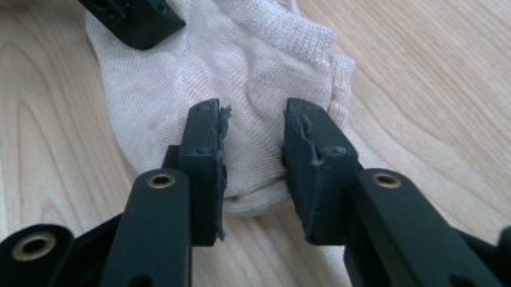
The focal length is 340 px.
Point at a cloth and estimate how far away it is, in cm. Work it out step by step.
Location: (250, 56)
Endpoints: (119, 144), (331, 31)
Size in the image = √((331 − 119)² + (144 − 31)²) = 240 px
Actual size ≈ 7.7 cm
Distance from the camera = focal length × actual size ÷ size in the image = 340 × 7.7 ÷ 240 = 10.9 cm
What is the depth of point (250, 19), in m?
0.10
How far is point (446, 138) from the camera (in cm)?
11.3
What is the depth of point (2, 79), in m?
0.15
